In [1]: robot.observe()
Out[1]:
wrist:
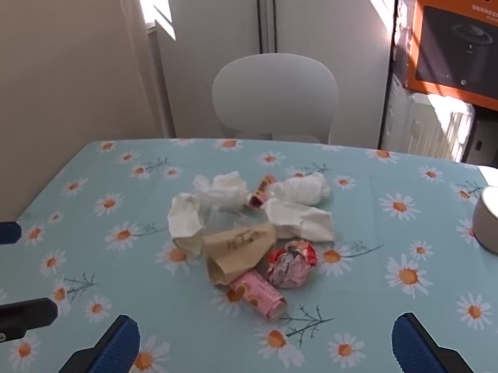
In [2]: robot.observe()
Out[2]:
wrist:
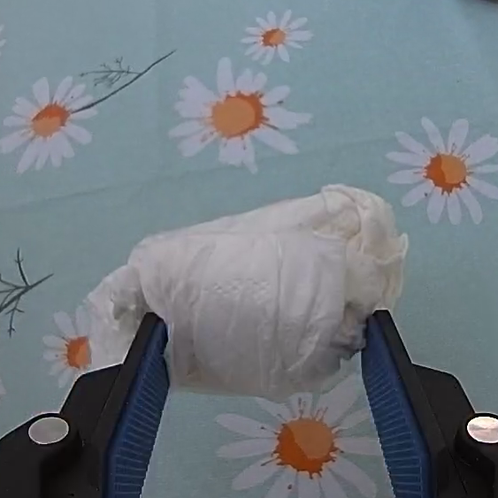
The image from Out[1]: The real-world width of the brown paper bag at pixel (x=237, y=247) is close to 7.3 centimeters.
